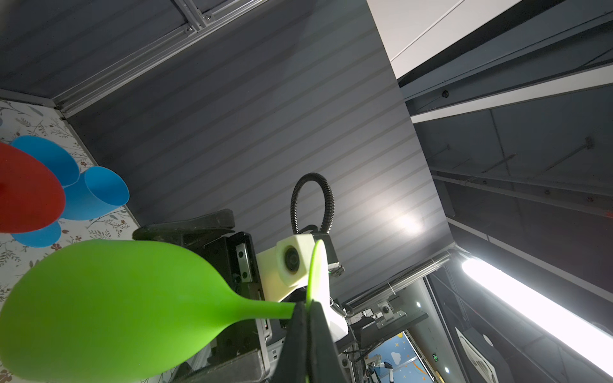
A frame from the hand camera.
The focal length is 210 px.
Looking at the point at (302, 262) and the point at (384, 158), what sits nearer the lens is the point at (302, 262).
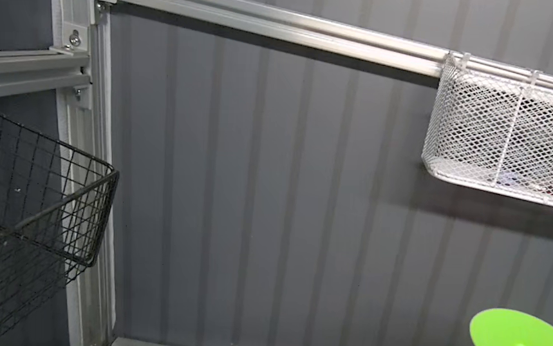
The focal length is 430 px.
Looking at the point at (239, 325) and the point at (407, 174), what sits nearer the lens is the point at (407, 174).
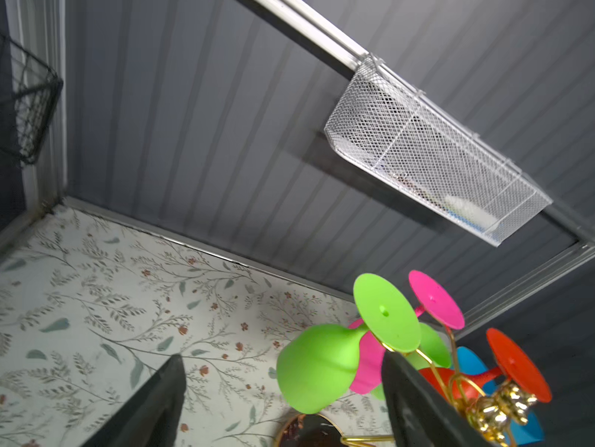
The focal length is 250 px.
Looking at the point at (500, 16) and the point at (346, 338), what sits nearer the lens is the point at (346, 338).
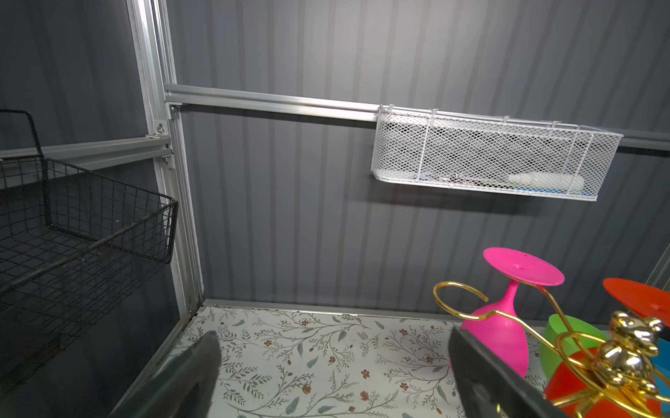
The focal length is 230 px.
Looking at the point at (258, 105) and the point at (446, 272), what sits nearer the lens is the point at (258, 105).
